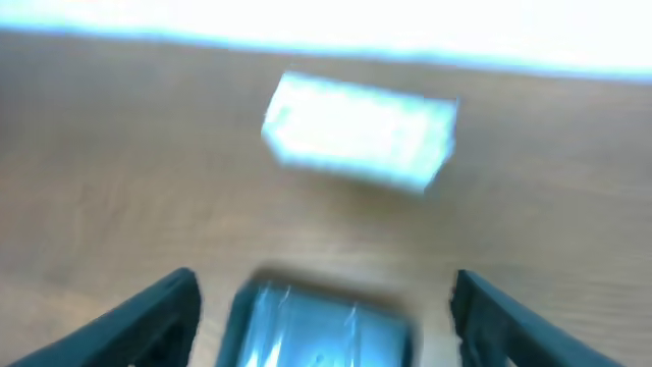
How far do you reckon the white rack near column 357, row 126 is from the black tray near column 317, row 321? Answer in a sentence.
It comes to 20.5cm.
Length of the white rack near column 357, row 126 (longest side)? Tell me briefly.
Roughly 21.6cm at its longest.
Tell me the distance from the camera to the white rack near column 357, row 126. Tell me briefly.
31.8cm from the camera.
